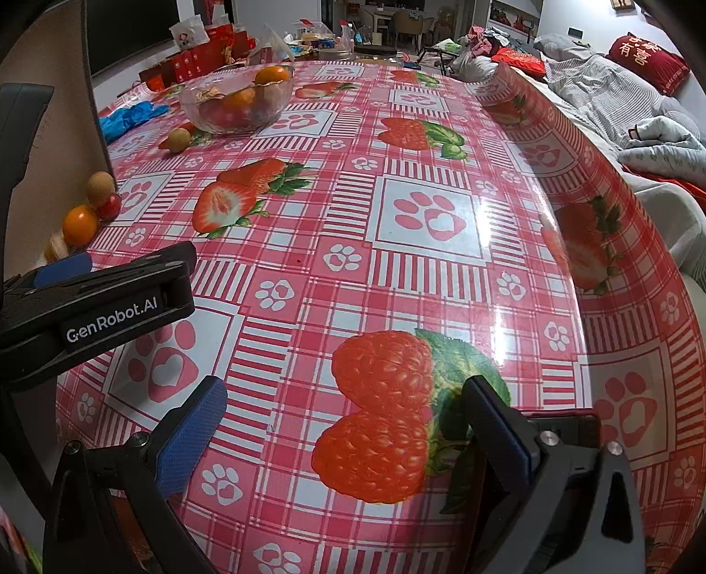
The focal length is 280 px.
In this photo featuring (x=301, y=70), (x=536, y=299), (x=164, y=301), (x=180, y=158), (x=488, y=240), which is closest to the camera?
(x=164, y=301)

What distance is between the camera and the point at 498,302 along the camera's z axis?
0.448 ft

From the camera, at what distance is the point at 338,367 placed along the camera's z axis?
0.116 meters

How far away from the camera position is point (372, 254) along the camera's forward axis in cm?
15.1

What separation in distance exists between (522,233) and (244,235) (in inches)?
7.20

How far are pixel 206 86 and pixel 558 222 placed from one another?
0.379 m

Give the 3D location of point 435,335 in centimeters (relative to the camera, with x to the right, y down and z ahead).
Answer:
(3.9, 2.3, 12.6)

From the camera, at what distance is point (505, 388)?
11.1cm

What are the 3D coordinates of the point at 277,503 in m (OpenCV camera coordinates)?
(-0.029, 0.085, 0.082)

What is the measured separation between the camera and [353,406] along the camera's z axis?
10.7 cm

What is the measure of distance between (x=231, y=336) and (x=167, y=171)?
0.195 m

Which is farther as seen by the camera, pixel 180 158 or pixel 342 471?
pixel 180 158

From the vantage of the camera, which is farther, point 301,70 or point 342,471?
point 301,70

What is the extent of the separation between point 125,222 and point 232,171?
10.1cm

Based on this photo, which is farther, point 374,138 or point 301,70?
point 301,70

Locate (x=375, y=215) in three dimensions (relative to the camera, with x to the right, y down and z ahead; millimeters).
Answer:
(14, -44, 168)

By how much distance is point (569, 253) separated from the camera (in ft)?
0.515

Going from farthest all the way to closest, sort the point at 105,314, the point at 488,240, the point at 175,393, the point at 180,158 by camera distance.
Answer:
the point at 180,158 → the point at 488,240 → the point at 175,393 → the point at 105,314

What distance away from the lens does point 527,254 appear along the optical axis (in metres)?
0.157

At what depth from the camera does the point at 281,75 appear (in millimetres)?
224

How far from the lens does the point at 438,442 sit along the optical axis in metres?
0.099

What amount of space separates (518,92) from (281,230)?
391 millimetres

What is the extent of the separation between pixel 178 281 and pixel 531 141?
340 mm
